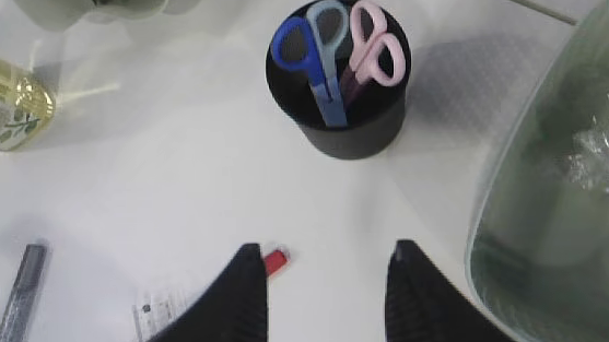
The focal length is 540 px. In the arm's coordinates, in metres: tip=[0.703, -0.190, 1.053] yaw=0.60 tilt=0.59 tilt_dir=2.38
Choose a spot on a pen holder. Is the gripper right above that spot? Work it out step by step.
Pen holder: pixel (354, 140)
Where the gripper would land: (366, 235)
Offset right in the image ≈ -0.004 m
Offset up in the image ≈ 0.058 m
Image right, in the arm's axes = (cos(yaw), sin(yaw)) = (cos(0.60), sin(0.60)) = (0.825, 0.565)
Image up, in the arm's axes = (-sin(yaw), cos(yaw)) = (-0.565, 0.825)
Move = offset right × image right + offset up × image up = -0.004 × (0.825, 0.565) + 0.058 × (-0.565, 0.825) = (-0.036, 0.046) m
New position = tip + move = (0.703, -0.190) + (-0.036, 0.046) = (0.667, -0.144) m
Length of the move = √((-0.036)² + 0.046²) = 0.058 m
Lined up (within 0.02 m)? 0.058 ≥ 0.02, so no
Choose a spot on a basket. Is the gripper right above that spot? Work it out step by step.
Basket: pixel (501, 230)
Where the gripper would land: (366, 235)
Offset right in the image ≈ 0.092 m
Offset up in the image ≈ 0.004 m
Image right, in the arm's axes = (cos(yaw), sin(yaw)) = (cos(0.60), sin(0.60)) = (0.825, 0.565)
Image up, in the arm's axes = (-sin(yaw), cos(yaw)) = (-0.565, 0.825)
Move = offset right × image right + offset up × image up = 0.092 × (0.825, 0.565) + 0.004 × (-0.565, 0.825) = (0.074, 0.055) m
New position = tip + move = (0.703, -0.190) + (0.074, 0.055) = (0.777, -0.135) m
Length of the move = √(0.074² + 0.055²) = 0.092 m
Lined up (within 0.02 m)? 0.092 ≥ 0.02, so no
